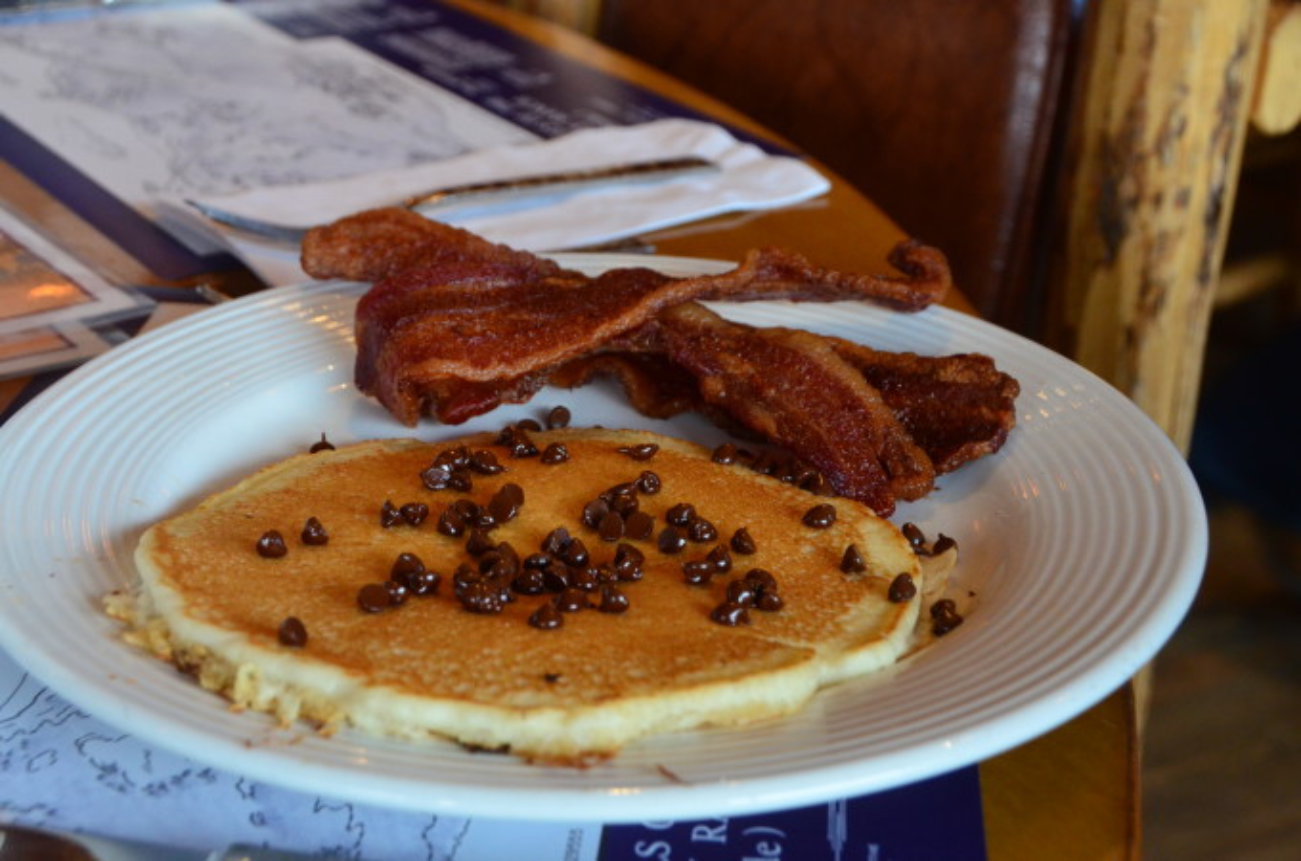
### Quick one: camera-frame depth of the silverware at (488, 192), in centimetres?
64.1 centimetres

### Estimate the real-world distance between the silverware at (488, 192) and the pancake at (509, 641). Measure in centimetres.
26.1 centimetres

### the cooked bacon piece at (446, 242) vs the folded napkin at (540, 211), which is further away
The folded napkin

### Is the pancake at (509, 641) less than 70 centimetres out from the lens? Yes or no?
Yes

